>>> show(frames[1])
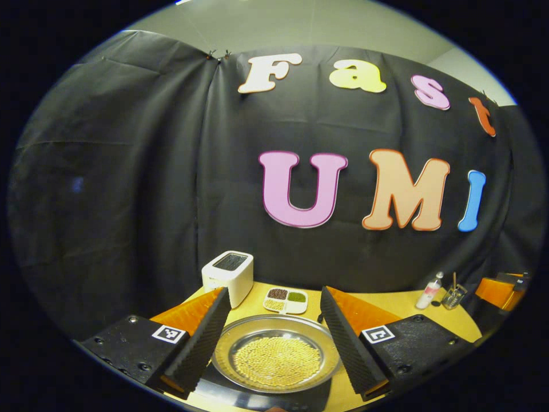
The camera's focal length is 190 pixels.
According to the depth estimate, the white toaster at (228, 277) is 46.7cm from the camera.
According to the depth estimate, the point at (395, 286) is 54.7cm from the camera.
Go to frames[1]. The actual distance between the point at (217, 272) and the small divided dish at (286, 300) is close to 27.1cm.
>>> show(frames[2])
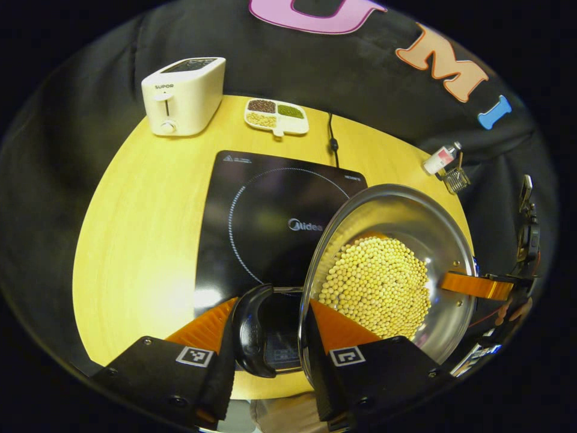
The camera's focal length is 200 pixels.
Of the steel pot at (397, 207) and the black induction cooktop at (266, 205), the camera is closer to the steel pot.
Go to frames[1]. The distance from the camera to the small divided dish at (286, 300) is 56.3cm.
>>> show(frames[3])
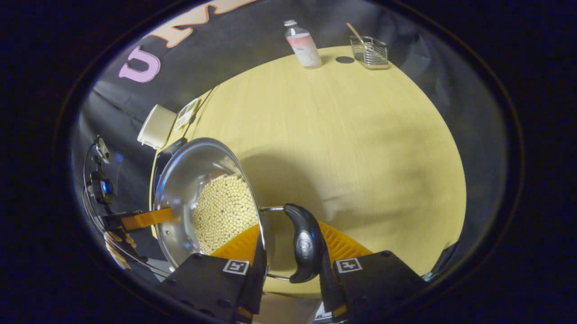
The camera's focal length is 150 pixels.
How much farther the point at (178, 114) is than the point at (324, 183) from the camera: 35.1cm.
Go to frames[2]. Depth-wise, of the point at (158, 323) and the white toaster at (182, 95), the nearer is the point at (158, 323).
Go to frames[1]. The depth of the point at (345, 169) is 55.8cm.
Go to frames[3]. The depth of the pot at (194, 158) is 21.0cm.
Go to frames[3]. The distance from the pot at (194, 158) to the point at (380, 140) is 31.8cm.
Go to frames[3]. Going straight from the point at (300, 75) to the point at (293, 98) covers 10.4cm.
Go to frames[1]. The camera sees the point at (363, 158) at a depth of 53.8cm.
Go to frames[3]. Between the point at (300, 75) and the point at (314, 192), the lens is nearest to the point at (314, 192).
